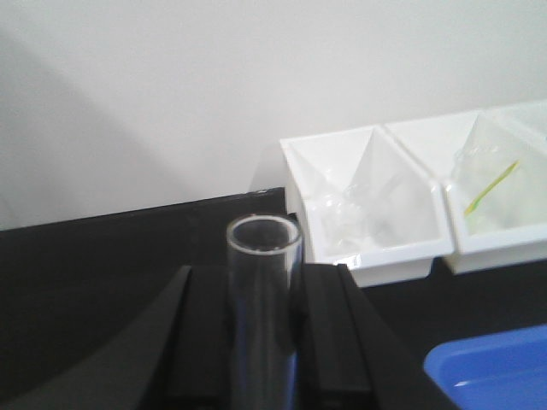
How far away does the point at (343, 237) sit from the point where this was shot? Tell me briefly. Looks like 0.553 meters.
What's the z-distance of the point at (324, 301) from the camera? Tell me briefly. 0.093 meters from the camera.
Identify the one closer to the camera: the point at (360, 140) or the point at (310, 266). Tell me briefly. Pretty sure it's the point at (310, 266).
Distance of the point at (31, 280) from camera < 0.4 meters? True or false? False.
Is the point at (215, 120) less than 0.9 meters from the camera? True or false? True.
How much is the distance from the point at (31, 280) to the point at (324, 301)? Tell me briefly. Straight line: 0.589 meters.
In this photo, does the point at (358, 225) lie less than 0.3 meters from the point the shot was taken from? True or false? False.
